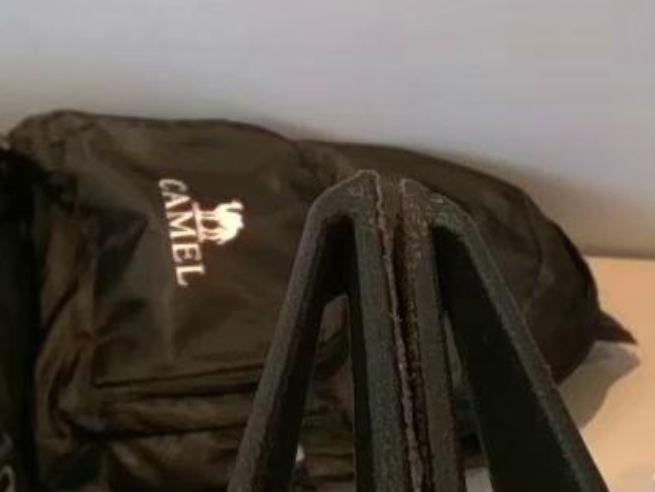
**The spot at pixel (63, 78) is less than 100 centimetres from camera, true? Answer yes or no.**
Yes.

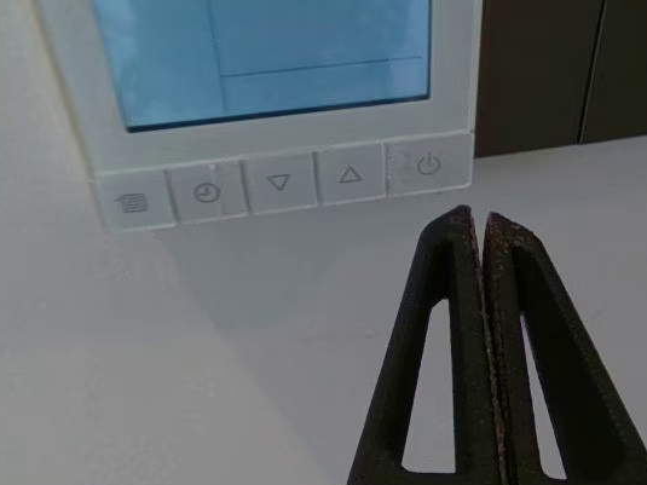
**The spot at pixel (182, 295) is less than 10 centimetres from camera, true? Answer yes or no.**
No.

